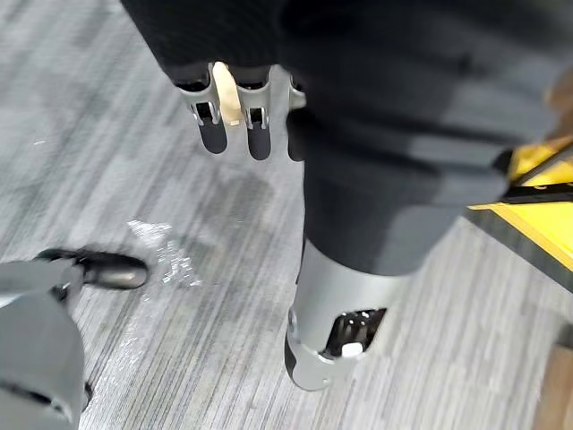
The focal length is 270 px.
(1) how far between the surface at (363,118) and the surface at (409,65)
Measure in centimeters. Answer in JSON.
Solution: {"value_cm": 1.4}
(2) Of the surface at (409,65) and the surface at (204,83), which lies nearer to the camera? Answer in JSON.
Solution: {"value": "surface at (409,65)"}
(3) The surface at (378,105) from the surface at (328,76), distance? Measure in centimeters. Answer in JSON.
Solution: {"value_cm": 1.4}
(4) Camera-to-surface at (559,38) range? Measure in centimeters. Answer in JSON.
Solution: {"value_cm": 5.1}
(5) The surface at (378,105) is how far from the camera? Measure in centimeters. Answer in JSON.
Solution: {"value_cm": 6.3}
